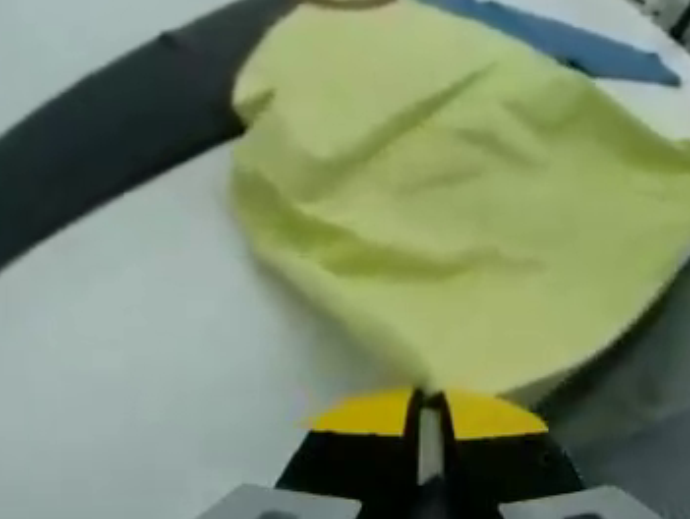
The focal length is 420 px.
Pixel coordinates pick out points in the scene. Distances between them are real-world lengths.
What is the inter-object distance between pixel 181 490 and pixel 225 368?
6.1cm

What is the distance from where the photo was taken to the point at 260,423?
0.557 ft

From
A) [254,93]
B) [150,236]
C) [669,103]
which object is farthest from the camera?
[669,103]

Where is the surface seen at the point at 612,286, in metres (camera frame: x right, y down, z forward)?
(0.153, 0.019, 0.205)

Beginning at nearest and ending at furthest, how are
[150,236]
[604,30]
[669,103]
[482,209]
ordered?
[150,236]
[482,209]
[669,103]
[604,30]

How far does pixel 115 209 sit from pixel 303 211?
112mm

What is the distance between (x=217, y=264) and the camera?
20.5cm

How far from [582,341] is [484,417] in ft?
0.40

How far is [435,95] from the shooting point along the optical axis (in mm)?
280

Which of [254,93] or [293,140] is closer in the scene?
[293,140]

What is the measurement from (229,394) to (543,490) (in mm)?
141

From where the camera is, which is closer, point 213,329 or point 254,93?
point 213,329

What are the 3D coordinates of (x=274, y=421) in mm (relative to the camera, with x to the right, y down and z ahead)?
(-33, 70, 171)

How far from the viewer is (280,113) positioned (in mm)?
245

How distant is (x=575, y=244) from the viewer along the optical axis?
220mm

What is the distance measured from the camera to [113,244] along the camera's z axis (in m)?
0.20

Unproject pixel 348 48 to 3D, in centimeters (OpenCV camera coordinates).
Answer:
(-0.2, -17.2, 31.2)

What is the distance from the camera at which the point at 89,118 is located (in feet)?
0.79

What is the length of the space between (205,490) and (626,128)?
342 mm

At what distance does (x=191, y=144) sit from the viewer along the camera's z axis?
24.0 cm

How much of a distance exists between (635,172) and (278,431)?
11.31 inches

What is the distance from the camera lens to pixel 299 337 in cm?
19.1
